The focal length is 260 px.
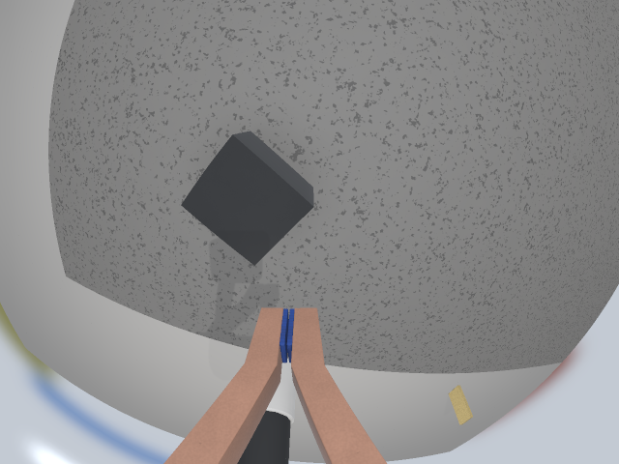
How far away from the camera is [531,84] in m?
0.145

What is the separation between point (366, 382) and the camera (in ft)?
5.943

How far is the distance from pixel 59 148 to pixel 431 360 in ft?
1.731

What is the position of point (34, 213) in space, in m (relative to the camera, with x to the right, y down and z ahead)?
(-2.224, -0.152, 1.188)

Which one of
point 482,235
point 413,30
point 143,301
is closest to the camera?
point 413,30

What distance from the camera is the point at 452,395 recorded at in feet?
6.389

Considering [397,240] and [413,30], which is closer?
[413,30]

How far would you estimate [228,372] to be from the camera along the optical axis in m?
1.773

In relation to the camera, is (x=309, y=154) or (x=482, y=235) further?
(x=482, y=235)

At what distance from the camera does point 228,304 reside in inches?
9.68

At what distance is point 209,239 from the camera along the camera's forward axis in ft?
0.704

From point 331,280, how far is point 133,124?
8.98 inches

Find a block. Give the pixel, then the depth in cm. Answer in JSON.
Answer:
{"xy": [250, 196], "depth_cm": 15.0}

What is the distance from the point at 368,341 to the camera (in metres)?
0.269

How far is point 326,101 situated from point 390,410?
284.2cm

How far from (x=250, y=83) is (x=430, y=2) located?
0.161 m

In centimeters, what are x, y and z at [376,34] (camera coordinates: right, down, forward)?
(4.9, -14.5, 14.3)

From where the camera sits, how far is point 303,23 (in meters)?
0.141
